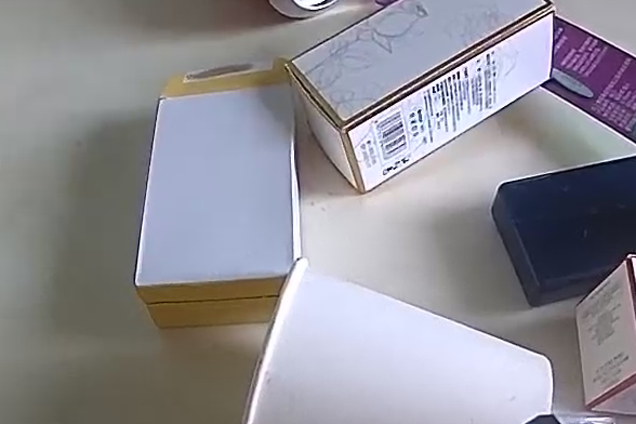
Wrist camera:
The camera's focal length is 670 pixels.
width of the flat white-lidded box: 6.1 cm
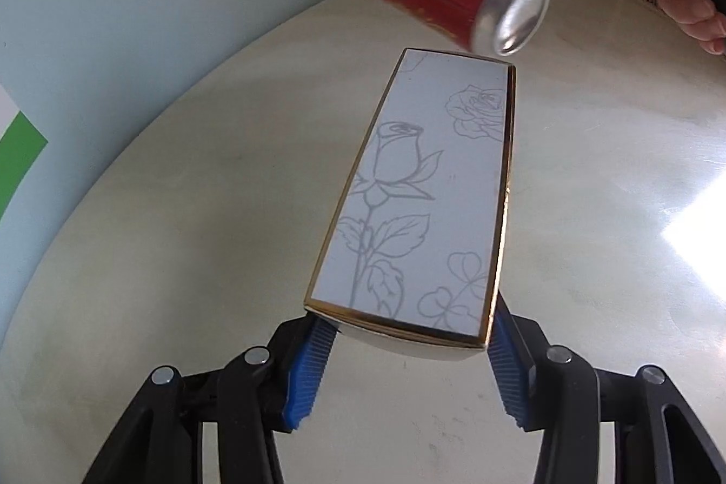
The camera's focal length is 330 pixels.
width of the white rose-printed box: 4.6 cm
